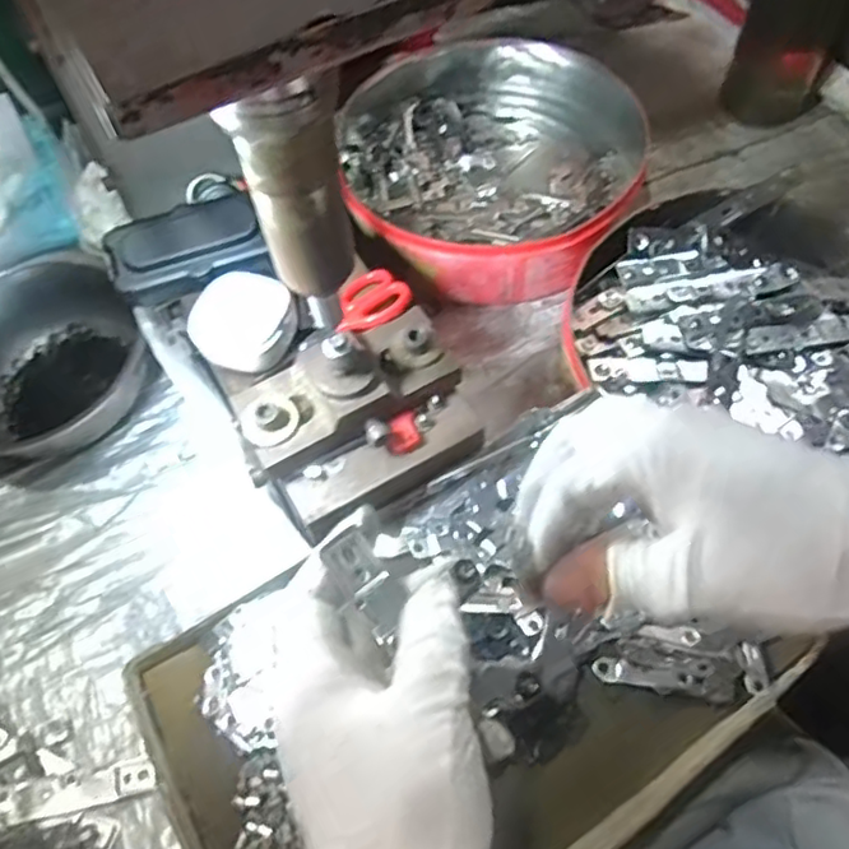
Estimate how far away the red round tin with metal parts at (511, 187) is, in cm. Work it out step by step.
Endpoints: (339, 162), (646, 162)
Actual size ≈ 25.6 cm
Size in pixels = 646 − 339 = 307 px
Focal length ≈ 740 px
Distance from the camera = focal length × actual size / size in pixels = 740 × 25.6 / 307 = 61.7 cm
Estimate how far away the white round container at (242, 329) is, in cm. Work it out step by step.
Endpoints: (187, 322), (298, 322)
Actual size ≈ 6.4 cm
Size in pixels = 298 − 187 = 111 px
Distance from the camera = focal length × actual size / size in pixels = 740 × 6.4 / 111 = 42.7 cm
